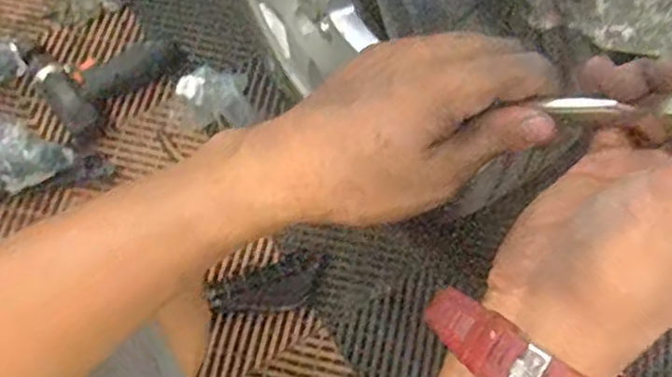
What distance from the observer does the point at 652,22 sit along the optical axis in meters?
0.344

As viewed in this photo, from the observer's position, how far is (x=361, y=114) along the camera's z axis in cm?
31.2

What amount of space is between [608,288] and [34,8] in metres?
1.055

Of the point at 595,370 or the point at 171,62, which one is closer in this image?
the point at 595,370

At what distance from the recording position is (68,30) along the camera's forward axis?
102.5 cm

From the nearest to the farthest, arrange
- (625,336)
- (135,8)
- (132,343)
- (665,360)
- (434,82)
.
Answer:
1. (625,336)
2. (434,82)
3. (132,343)
4. (665,360)
5. (135,8)

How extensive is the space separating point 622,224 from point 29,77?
0.912 m

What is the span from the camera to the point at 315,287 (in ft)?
2.965

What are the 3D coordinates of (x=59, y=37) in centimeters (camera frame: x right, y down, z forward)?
(-41.8, -22.8, 102.4)

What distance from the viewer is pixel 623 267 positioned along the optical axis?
0.754ft

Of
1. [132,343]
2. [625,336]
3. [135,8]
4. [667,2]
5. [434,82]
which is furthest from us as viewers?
[135,8]

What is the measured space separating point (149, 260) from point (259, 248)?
60.3 cm

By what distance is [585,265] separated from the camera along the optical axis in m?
0.237

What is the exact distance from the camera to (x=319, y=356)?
2.870 feet

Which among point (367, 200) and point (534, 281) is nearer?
point (534, 281)

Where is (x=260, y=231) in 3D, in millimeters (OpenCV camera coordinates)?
(-35, 20, 317)

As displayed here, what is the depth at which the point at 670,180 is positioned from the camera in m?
0.229

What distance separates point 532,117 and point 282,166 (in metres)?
0.118

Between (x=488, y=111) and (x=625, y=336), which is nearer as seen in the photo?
(x=625, y=336)

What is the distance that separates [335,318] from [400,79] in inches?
24.51

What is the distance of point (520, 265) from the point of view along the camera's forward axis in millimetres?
272

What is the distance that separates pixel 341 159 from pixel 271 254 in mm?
617

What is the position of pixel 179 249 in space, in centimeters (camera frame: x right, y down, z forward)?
(-7.2, 2.8, 31.0)
